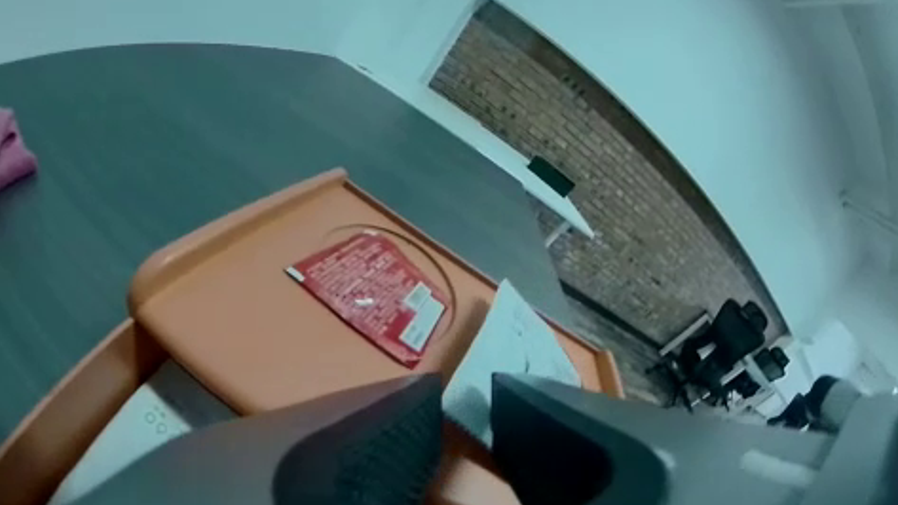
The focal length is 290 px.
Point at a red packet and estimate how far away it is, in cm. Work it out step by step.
Pixel: (367, 291)
Endpoints: (329, 248), (431, 337)
Size in the image = √((431 − 329)² + (337 − 248)²) = 135 px
Actual size ≈ 6.5 cm
Distance from the camera = focal length × actual size ÷ size in the image = 290 × 6.5 ÷ 135 = 14.0 cm
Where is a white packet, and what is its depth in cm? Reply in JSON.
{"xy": [505, 336], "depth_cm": 13.8}
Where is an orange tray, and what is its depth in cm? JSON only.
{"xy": [224, 323], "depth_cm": 7.8}
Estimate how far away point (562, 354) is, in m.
0.17
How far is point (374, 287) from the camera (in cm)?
13.3
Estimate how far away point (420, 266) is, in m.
0.17
